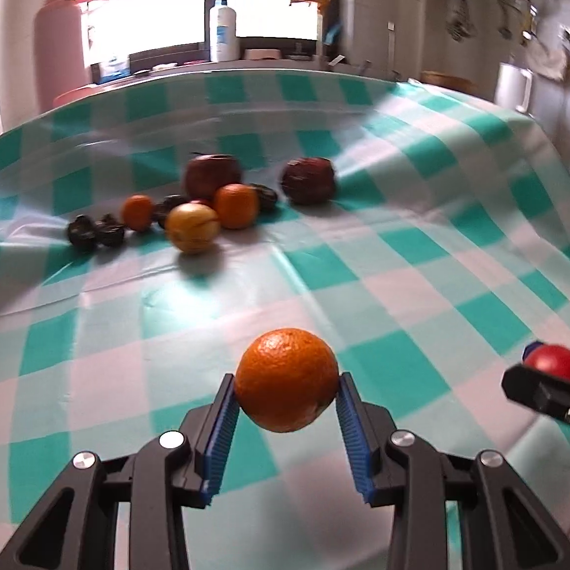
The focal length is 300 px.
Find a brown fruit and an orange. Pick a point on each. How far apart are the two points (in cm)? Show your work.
Brown fruit: at (206, 173), depth: about 28.3 cm
Orange: at (289, 374), depth: about 9.8 cm
Gap across the image: about 18.0 cm
Depth gap = 28.3 - 9.8 = 18.5 cm
Straight-line distance = sqrt(gap across the image^2 + depth gap^2) = sqrt(18.0^2 + 18.5^2) = 25.8 cm
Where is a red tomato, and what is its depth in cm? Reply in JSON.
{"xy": [541, 356], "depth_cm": 10.5}
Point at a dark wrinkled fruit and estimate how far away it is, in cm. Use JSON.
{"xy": [81, 233], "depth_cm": 25.9}
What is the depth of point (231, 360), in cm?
18.0
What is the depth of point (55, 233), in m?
0.265
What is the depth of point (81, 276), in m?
0.242
